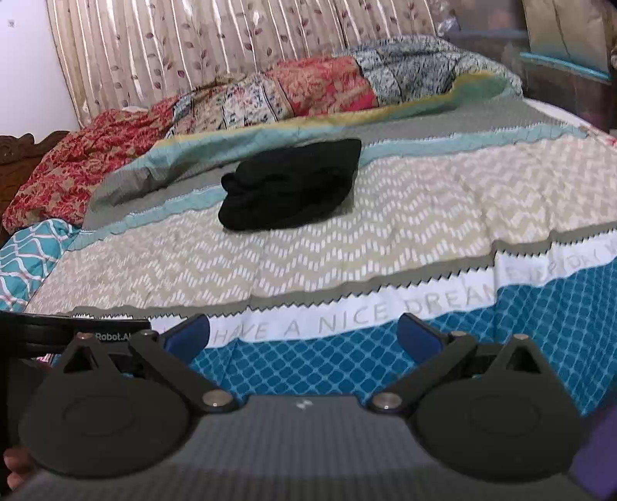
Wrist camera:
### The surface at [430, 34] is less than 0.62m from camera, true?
nope

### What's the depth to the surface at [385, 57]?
0.673m

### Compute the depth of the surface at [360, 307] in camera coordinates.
0.237m

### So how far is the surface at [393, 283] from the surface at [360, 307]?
0.038m

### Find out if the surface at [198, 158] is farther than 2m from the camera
nope

